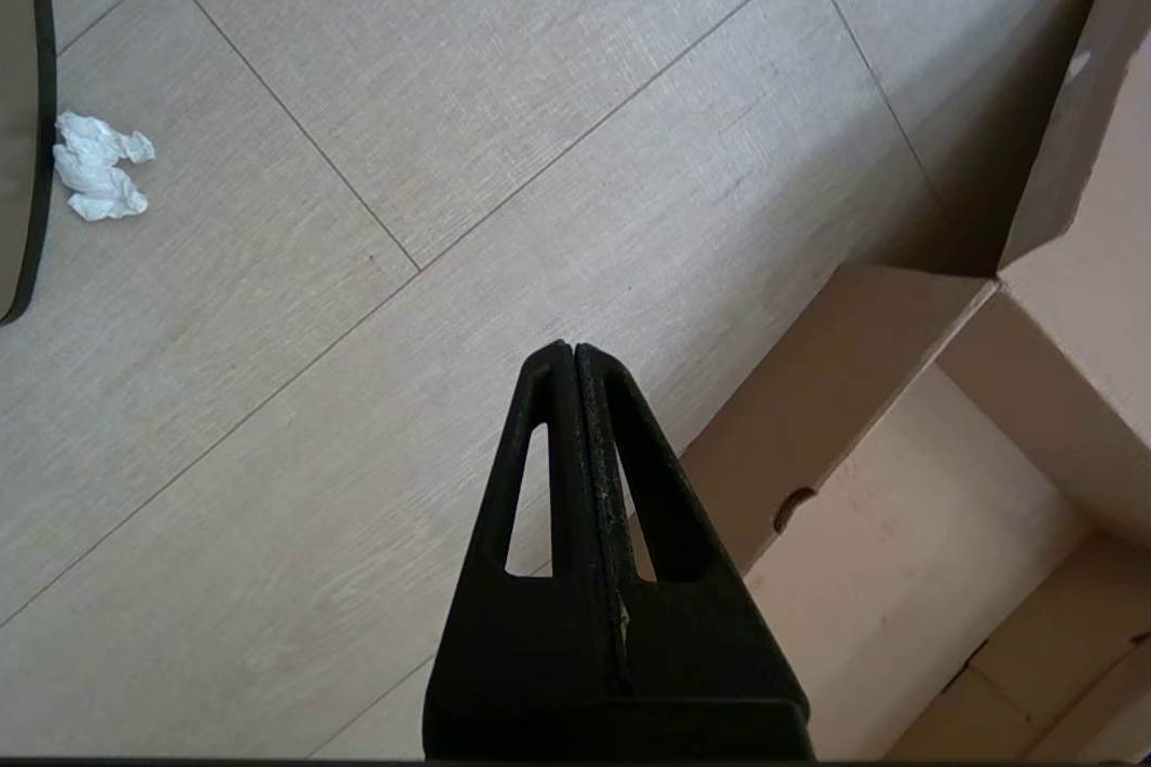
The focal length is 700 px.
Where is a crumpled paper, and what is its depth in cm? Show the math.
Pixel: (97, 166)
Opposite edges: (94, 221), (107, 122)
Span in the image = √((107 - 94)² + (221 - 122)²) = 100 px
Actual span ≈ 5.6 cm
Depth = focal length × actual span / span in the image = 700 × 5.6 / 100 = 39.2 cm
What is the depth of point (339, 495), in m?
0.480
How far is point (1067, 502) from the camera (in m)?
0.553
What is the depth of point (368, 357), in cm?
45.9
